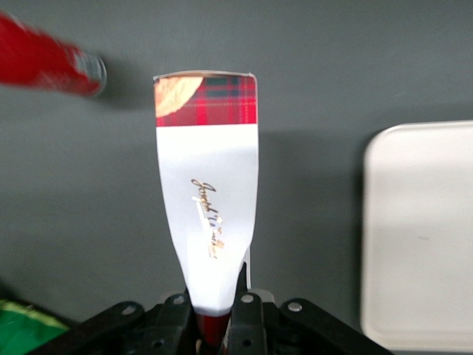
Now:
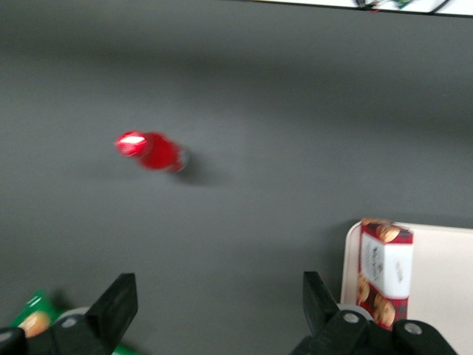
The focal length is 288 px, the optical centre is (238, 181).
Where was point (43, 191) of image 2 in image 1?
out of view
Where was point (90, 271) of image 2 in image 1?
[11, 241]
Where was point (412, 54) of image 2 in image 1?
out of view
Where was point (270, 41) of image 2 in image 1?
out of view
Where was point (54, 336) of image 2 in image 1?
on the gripper
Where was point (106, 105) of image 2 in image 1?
out of view
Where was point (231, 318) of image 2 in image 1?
hidden
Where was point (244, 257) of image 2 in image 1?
hidden
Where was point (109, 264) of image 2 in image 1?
[33, 228]
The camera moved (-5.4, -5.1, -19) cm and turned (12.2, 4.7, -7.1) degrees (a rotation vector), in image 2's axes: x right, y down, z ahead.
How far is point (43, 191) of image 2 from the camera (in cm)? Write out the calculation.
Same point in image 1: out of view, so can't triangulate
Estimated depth ≈ 49.0 cm
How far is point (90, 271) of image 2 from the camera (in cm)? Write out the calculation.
Same point in image 1: (11, 241)
Lens distortion: small
With the camera's turn undone = (11, 241) rotated by (-12.2, -4.7, 7.1) degrees = (-57, 281)
Disparity in x = -57 - 90 = -147 px
Pixels from centre = -57 - 238 = -295 px
Depth = (focal length * move right - pixels from centre * move ahead) / disparity = (288 * (-5.4) - (-295) * (-19)) / (-147) = (-1555.2 - 5605) / (-147) = -7160.2 / (-147) = 48.7 cm
